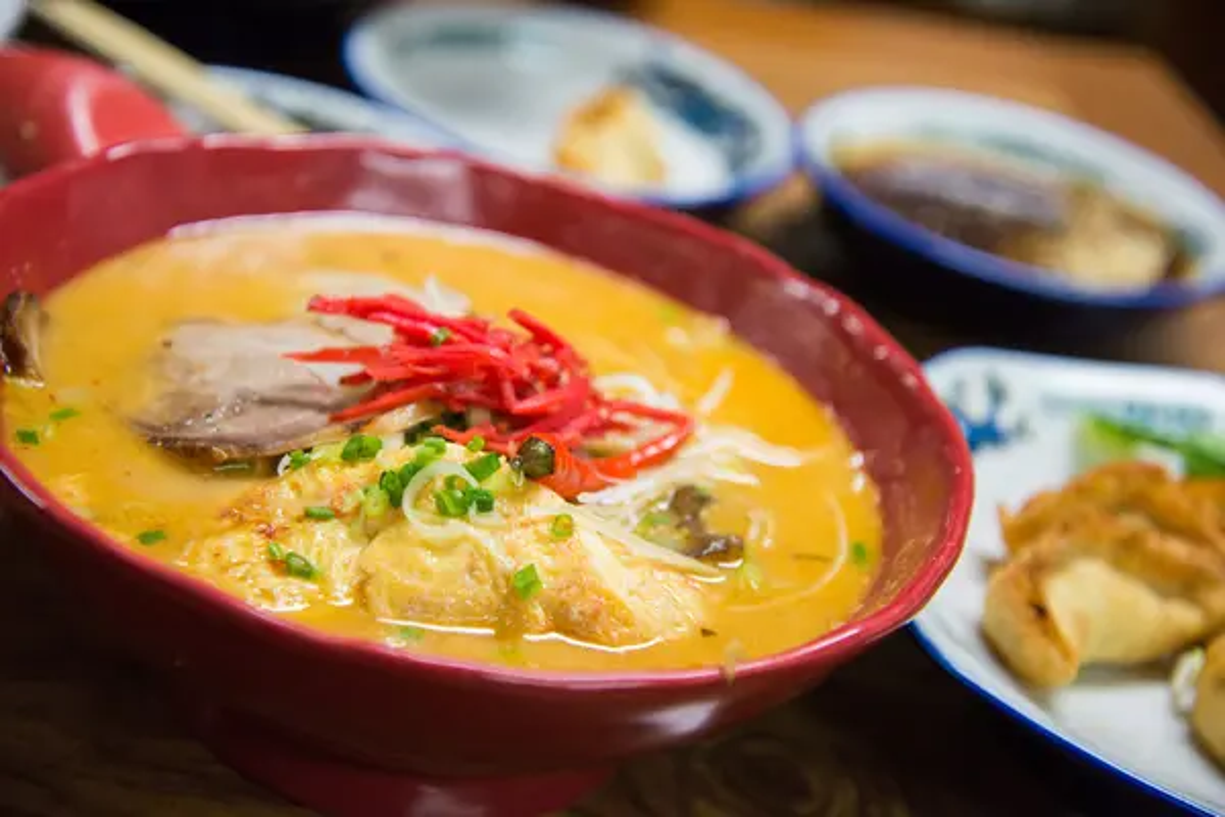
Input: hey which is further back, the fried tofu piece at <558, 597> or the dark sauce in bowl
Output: dark sauce in bowl
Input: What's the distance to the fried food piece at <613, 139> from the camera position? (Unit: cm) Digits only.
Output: 62.6
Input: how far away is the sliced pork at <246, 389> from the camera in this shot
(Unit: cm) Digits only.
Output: 39.8
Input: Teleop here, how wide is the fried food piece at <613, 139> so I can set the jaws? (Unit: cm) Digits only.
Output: 3.4
